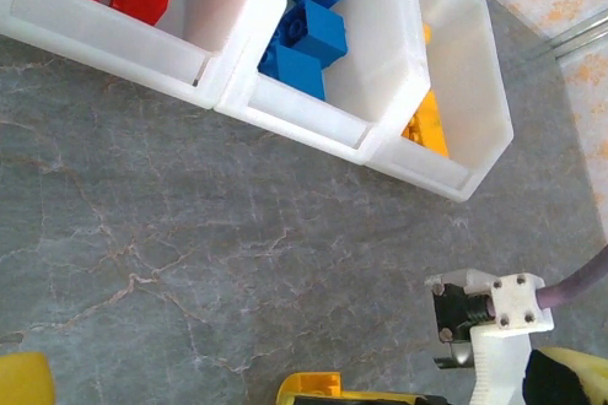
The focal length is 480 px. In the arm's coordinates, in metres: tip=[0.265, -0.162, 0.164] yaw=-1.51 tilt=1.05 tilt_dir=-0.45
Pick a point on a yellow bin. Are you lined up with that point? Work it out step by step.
Yellow bin: at (468, 104)
Going straight down, the gripper lands at: (54, 389)
Gap right in the image ≈ 0.280 m
Gap up in the image ≈ 0.228 m
Image right, in the arm's axes = (cos(yaw), sin(yaw)) = (cos(-1.51), sin(-1.51)) = (0.061, -0.998)
Image up, in the arm's axes = (-sin(yaw), cos(yaw)) = (0.998, 0.061)
Move = gap right × image right + gap up × image up = 0.280 × (0.061, -0.998) + 0.228 × (0.998, 0.061) = (0.245, -0.266) m
Target = tip + move = (0.265, -0.162) + (0.245, -0.266) = (0.510, -0.428) m
Distance to move = √(0.245² + (-0.266)²) = 0.362 m
Lined up (within 0.02 m)? 0.362 ≥ 0.02, so no
